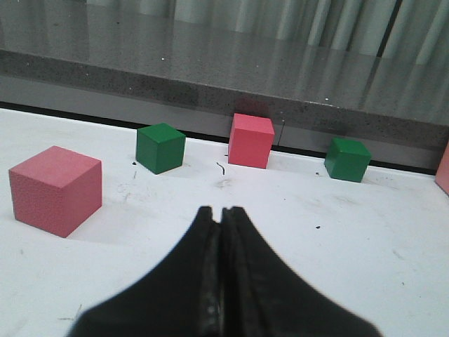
How far from the camera would you say the pink-red cube @ (57, 188) is?
Answer:
About 311 mm.
Before the grasp: does the green cube @ (160, 147) fit within a 50 mm grip aperture?
Answer:
nope
What distance is there between the pink-red cube @ (57, 188) and the white table @ (365, 239)?
Answer:
It comes to 341 mm.
teleop here, will the pink-red cube @ (57, 188) fit between the pads at 50 mm open?
Answer:
nope
